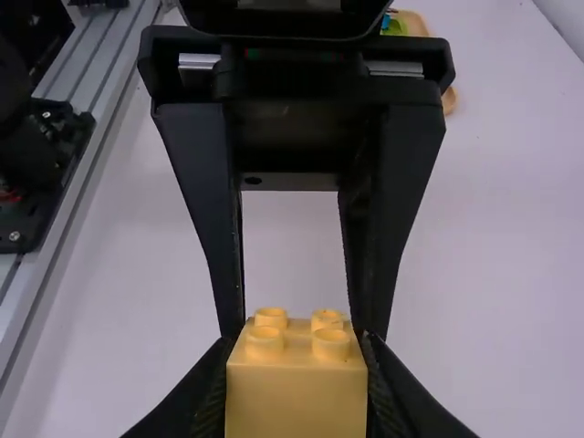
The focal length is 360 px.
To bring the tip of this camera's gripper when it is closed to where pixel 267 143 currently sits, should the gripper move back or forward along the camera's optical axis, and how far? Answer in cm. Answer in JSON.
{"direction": "forward", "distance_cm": 3.5}

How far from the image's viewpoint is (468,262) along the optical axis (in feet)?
1.130

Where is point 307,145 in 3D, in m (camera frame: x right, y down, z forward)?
(0.005, -0.028, 0.131)

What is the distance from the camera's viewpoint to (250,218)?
0.392 m

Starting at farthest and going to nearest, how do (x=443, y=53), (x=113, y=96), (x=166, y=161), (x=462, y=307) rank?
(x=113, y=96)
(x=166, y=161)
(x=462, y=307)
(x=443, y=53)

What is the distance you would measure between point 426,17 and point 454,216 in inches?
16.38

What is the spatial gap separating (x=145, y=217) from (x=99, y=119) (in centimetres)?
16.8

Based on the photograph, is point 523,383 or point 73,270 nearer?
point 523,383

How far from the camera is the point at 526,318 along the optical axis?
1.019 ft

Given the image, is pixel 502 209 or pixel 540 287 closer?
pixel 540 287

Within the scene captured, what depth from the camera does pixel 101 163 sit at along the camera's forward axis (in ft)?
1.478

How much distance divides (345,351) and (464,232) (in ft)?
1.075

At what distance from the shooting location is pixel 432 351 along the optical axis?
300 millimetres

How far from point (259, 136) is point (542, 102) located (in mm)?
498

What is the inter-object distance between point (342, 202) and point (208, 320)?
8.91 inches

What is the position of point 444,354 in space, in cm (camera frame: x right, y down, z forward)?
(12.7, 11.0, 29.9)

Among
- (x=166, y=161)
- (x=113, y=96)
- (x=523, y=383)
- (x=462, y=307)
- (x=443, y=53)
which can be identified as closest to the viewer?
(x=443, y=53)

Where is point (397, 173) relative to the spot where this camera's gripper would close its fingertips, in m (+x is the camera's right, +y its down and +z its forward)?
(0.030, -0.049, 0.010)

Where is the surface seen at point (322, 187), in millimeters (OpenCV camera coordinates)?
(13, -16, 161)

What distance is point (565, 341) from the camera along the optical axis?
29.7 centimetres

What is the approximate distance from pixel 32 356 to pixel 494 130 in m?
0.555

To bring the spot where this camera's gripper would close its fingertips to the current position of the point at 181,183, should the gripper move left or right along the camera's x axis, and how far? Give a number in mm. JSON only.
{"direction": "left", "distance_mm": 32}

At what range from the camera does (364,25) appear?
8.9 centimetres

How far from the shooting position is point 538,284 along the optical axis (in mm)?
327

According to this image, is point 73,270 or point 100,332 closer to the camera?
point 100,332

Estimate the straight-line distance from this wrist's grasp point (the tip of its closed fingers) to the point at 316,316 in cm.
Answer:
1.2

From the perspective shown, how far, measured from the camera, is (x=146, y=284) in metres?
0.356
